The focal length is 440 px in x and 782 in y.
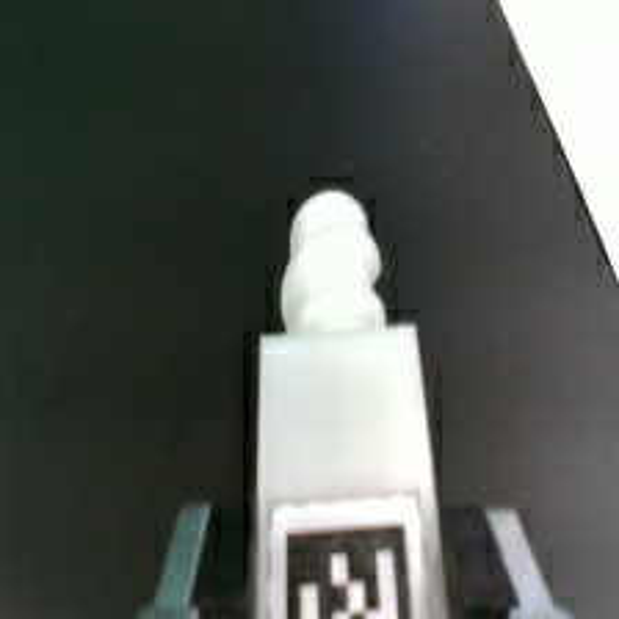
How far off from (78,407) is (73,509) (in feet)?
0.05

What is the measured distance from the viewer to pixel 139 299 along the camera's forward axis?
12.7 centimetres

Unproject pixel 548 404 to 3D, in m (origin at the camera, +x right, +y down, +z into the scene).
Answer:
(0.060, 0.014, 0.113)

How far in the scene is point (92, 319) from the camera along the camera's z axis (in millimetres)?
125

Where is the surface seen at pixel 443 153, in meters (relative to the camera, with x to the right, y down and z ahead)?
(0.042, -0.028, 0.142)

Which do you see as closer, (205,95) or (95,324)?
(95,324)

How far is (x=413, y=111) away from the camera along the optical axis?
149mm

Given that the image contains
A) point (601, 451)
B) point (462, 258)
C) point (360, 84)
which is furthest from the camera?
point (360, 84)

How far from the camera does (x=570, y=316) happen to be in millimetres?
121

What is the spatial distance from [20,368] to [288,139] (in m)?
0.09

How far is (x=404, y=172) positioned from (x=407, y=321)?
0.106ft

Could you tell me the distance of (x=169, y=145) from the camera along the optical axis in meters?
0.15

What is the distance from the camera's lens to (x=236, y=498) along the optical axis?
0.351 ft

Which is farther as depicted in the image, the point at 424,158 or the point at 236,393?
the point at 424,158

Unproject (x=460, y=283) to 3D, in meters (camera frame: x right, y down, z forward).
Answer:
(0.042, -0.003, 0.125)

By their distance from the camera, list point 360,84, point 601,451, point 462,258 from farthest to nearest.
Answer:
point 360,84 → point 462,258 → point 601,451

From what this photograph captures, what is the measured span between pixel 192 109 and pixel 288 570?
11.5 cm

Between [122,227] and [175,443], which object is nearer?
[175,443]

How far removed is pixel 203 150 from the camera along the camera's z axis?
0.478 ft

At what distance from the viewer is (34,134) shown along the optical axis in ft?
0.50

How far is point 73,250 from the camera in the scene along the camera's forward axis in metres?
0.13

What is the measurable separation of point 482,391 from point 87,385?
0.11 metres

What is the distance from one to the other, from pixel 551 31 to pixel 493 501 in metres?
0.11
